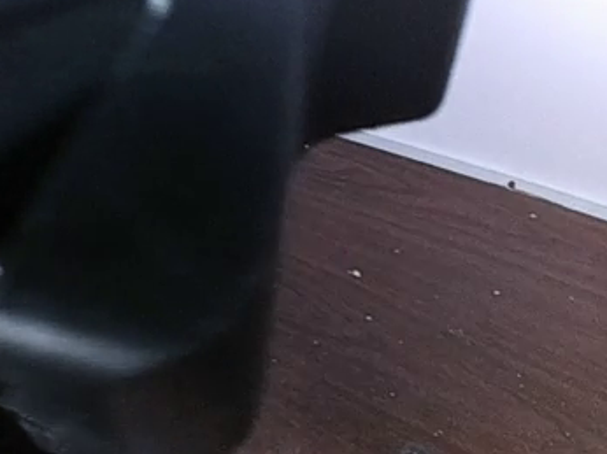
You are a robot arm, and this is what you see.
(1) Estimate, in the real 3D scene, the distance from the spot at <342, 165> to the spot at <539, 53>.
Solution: 27 cm.
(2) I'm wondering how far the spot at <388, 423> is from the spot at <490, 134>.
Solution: 34 cm.
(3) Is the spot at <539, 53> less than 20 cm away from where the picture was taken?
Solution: No.
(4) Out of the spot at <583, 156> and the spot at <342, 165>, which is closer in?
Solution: The spot at <583, 156>.
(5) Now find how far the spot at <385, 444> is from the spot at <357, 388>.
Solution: 6 cm.
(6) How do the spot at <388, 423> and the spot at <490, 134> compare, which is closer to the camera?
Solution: The spot at <388, 423>.
